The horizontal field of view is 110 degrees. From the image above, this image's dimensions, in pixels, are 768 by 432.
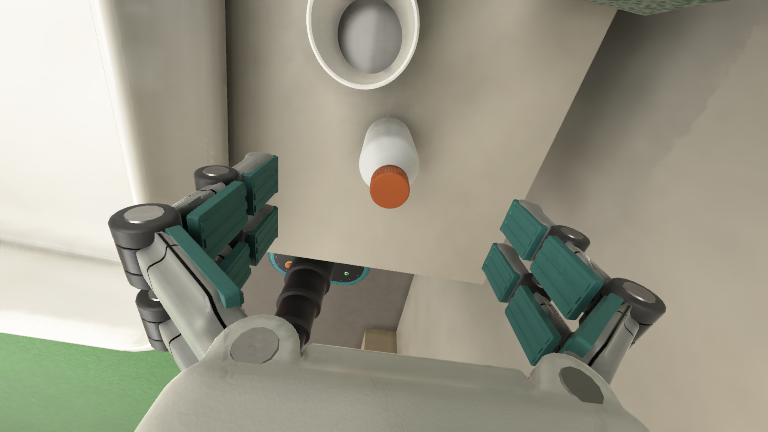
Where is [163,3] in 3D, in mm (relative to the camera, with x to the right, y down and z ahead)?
(-146, -141, 182)

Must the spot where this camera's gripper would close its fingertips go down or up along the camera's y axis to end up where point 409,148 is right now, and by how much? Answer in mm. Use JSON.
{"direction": "up", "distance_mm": 55}

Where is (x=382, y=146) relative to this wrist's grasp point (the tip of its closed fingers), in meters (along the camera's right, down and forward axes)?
(-0.005, -0.055, 0.065)

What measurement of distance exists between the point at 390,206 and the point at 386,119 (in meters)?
0.129

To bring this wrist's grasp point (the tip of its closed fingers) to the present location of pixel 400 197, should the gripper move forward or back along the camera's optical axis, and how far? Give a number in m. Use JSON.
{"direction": "forward", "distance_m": 0.041}

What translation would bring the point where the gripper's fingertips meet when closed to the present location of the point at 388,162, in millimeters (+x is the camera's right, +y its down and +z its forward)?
(0, -41, 55)

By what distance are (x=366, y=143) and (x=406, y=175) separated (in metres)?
0.057

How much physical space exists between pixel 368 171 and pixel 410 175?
0.034m

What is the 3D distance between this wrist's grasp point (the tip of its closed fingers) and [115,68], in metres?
0.186

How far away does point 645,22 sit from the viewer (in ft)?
1.269

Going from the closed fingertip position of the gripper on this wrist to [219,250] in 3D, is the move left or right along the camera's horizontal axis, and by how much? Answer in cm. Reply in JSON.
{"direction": "left", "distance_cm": 5.9}

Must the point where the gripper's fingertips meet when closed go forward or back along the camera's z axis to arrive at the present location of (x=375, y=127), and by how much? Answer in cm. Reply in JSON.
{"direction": "forward", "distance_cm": 11.5}

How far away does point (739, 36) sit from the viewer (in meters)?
0.280

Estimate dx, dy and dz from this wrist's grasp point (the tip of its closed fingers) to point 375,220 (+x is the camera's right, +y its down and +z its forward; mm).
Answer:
(-15, 5, 213)

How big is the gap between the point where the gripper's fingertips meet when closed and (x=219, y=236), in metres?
0.082

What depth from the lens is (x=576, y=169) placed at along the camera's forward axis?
46.9 centimetres

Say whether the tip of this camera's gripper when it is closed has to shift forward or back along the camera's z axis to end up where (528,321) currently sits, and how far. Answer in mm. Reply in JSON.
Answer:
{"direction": "back", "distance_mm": 32}

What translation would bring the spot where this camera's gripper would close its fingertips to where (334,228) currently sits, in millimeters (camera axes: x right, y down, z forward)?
(-70, 16, 219)

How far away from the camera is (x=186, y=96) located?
0.223 meters

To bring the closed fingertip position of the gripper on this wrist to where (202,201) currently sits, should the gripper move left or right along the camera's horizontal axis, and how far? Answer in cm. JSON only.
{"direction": "left", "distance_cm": 6.2}
